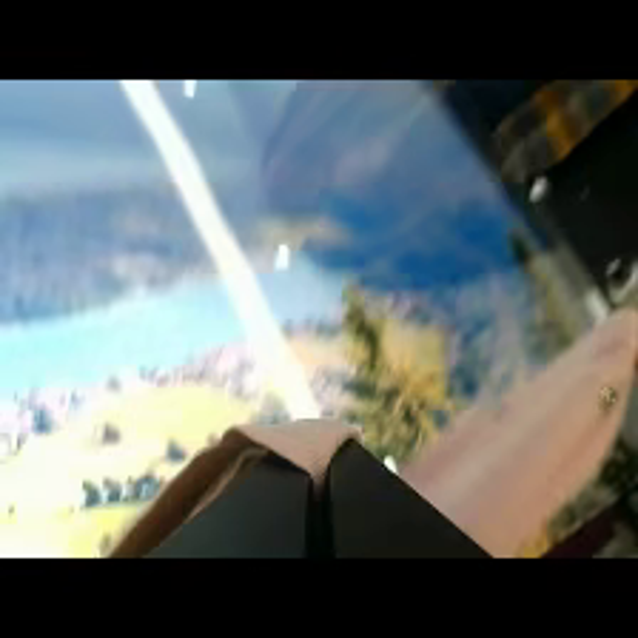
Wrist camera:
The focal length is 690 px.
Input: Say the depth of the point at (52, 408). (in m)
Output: 0.422 m
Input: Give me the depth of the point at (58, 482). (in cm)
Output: 39.6 cm
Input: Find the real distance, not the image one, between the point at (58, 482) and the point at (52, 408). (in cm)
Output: 4.9 cm
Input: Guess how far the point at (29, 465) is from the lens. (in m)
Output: 0.394 m
